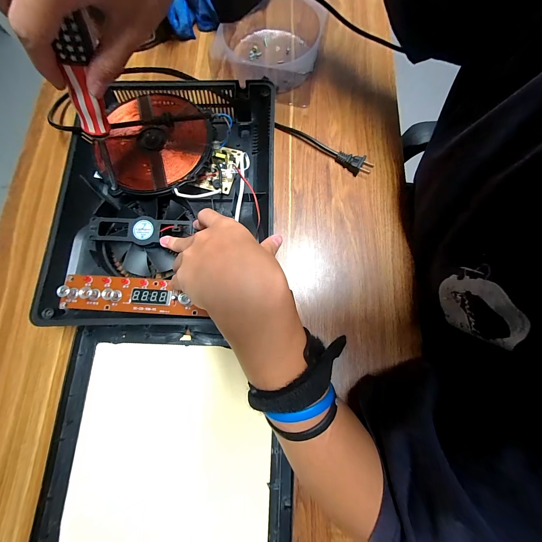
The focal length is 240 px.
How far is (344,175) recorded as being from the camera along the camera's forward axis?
0.37 metres

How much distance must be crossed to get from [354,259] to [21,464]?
481 millimetres

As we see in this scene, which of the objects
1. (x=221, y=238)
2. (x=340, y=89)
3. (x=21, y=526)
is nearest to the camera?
(x=221, y=238)

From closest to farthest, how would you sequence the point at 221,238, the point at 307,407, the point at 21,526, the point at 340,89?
1. the point at 307,407
2. the point at 221,238
3. the point at 21,526
4. the point at 340,89

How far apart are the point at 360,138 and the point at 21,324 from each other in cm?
55.6

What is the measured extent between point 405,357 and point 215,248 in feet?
0.91

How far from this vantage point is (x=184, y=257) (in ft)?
0.69

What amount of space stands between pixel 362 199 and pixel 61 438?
1.621 ft

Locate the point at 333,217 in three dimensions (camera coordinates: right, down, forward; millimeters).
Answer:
(91, -77, 356)

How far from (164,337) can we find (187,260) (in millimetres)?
157

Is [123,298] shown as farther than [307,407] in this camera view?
Yes

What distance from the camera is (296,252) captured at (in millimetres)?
343

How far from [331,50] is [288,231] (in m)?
0.36

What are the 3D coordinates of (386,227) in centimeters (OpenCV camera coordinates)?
(16.6, -6.2, 35.1)

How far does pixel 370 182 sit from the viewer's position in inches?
14.57

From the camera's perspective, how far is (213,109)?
0.37 meters

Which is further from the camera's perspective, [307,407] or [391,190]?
[391,190]

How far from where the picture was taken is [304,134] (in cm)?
37.3

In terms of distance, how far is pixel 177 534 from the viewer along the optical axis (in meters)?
0.29

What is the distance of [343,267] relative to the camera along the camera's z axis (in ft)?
1.11

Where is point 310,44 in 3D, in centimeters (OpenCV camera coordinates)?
(6.9, -39.9, 43.0)

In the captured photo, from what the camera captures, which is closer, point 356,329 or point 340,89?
point 356,329

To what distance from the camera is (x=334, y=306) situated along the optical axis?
327mm
